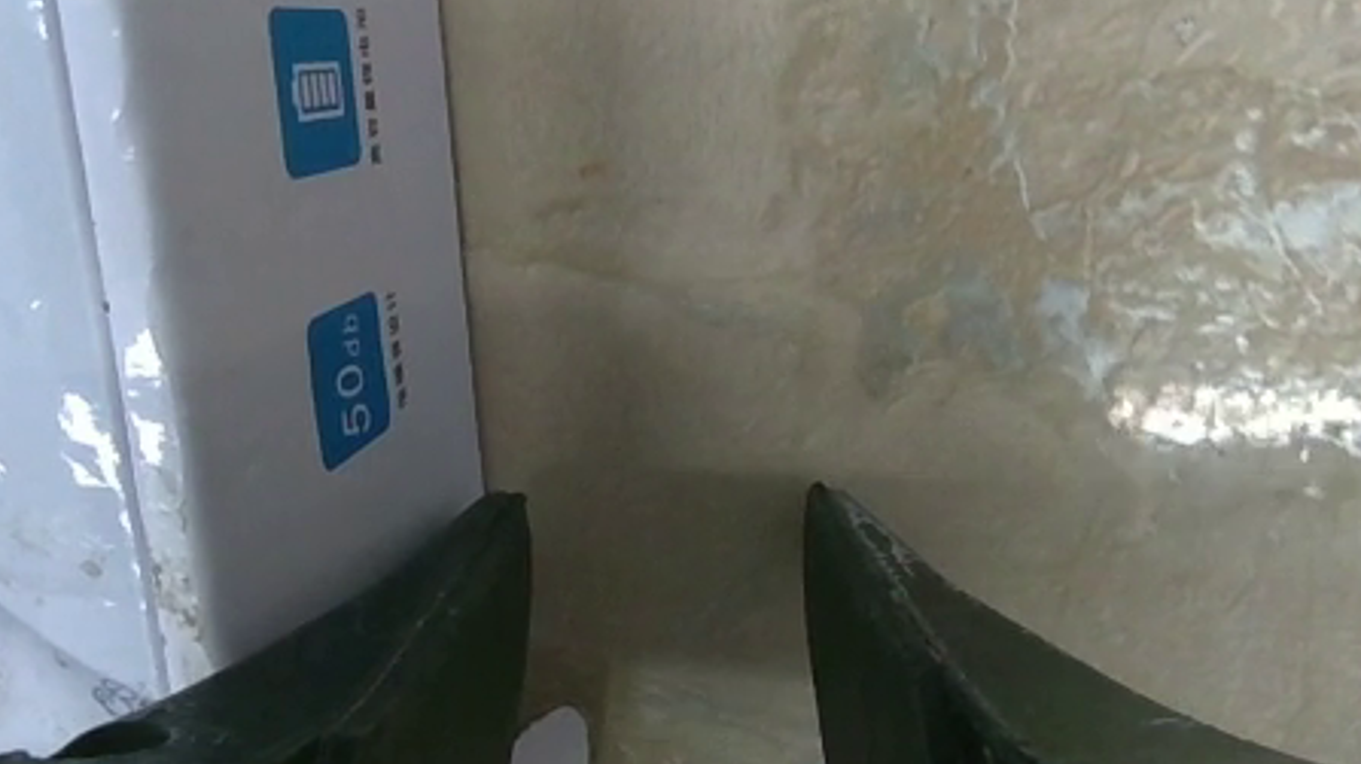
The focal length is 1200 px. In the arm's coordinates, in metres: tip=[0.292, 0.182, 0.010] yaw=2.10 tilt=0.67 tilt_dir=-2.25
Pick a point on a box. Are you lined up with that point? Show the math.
Box: pixel (181, 415)
Going straight down, the gripper lands at: (673, 496)
Error right in the image ≈ -0.028 m
Error up in the image ≈ 0.026 m
Image right, in the arm's axes = (cos(yaw), sin(yaw)) = (cos(2.10), sin(2.10)) = (-0.505, 0.863)
Image up, in the arm's axes = (-sin(yaw), cos(yaw)) = (-0.863, -0.505)
Move = error right × image right + error up × image up = -0.028 × (-0.505, 0.863) + 0.026 × (-0.863, -0.505) = (-0.008, -0.037) m
New position = tip + move = (0.292, 0.182) + (-0.008, -0.037) = (0.284, 0.145) m
Distance to move = √((-0.008)² + (-0.037)²) = 0.038 m
Lined up (within 0.02 m)? 0.038 ≥ 0.02, so no
